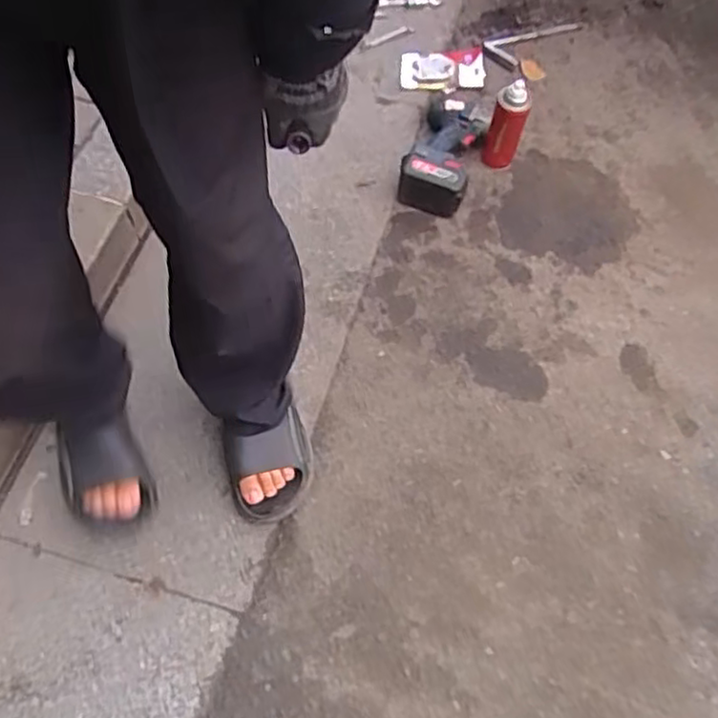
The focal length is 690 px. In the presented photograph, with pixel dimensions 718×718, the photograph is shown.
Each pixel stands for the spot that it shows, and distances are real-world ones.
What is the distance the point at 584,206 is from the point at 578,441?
1.560 feet

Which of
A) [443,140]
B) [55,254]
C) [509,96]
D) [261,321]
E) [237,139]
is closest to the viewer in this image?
[55,254]

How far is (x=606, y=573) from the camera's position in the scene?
0.960m

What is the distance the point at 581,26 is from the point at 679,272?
65.4cm

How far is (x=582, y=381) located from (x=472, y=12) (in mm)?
906

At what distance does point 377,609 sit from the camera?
932 millimetres

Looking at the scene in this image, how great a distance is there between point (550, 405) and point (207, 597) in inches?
22.94

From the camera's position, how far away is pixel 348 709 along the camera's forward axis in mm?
869

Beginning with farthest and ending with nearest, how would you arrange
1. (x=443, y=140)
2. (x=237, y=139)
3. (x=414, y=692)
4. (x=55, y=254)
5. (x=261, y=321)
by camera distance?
(x=443, y=140), (x=414, y=692), (x=261, y=321), (x=237, y=139), (x=55, y=254)

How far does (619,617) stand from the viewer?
3.057ft

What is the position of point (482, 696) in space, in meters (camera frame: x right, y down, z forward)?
(0.158, 0.430, 0.882)

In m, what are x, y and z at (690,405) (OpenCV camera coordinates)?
(0.515, 0.072, 1.072)

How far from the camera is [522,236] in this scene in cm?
123.4

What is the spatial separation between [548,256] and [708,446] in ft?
1.320

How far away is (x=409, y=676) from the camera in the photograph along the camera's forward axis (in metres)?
0.893

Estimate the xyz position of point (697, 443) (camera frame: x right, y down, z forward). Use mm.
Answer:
(517, 129, 1055)

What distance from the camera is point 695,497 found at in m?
1.013

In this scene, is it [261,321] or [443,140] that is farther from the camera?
[443,140]

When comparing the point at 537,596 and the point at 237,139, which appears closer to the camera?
the point at 237,139

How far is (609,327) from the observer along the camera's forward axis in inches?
45.19

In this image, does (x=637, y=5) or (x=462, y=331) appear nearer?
(x=462, y=331)

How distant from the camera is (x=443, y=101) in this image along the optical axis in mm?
1324

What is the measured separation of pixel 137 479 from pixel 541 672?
0.590m
